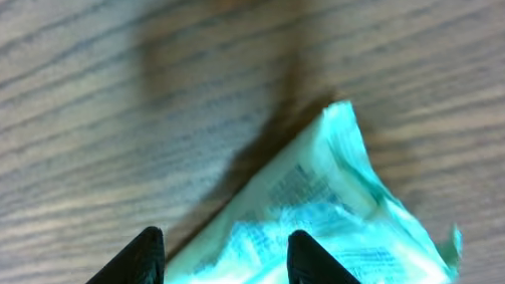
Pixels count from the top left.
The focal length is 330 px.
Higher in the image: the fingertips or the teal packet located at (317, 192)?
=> The teal packet located at (317, 192) is higher in the image.
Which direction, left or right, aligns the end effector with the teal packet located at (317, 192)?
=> Easy: right.
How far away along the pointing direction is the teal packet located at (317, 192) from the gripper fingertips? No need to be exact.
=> Looks like 2 centimetres.
